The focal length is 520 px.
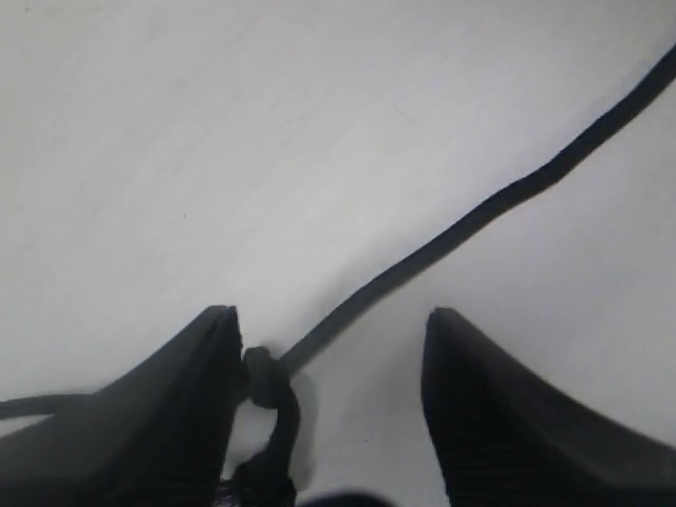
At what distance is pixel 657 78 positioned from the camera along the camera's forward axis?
0.19 meters

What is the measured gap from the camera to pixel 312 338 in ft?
0.66

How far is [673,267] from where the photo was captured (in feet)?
0.60

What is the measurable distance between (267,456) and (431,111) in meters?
0.14

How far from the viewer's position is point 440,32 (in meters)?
0.21

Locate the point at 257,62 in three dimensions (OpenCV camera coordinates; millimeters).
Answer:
(-34, -72, 225)

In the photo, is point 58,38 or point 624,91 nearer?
point 624,91

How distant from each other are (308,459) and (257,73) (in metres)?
0.16

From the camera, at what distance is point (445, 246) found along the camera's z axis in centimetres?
19.7

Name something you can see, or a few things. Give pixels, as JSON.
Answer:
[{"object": "cord", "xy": [475, 217]}]

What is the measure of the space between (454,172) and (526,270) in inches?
1.78

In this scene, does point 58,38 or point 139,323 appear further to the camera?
point 58,38

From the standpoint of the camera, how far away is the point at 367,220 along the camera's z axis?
0.670ft

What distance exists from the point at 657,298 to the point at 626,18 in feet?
0.34

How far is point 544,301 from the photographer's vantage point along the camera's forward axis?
187 mm

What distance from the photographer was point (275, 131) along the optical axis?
0.22 metres

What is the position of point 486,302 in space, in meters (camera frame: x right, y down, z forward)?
(0.055, 0.027, 0.191)
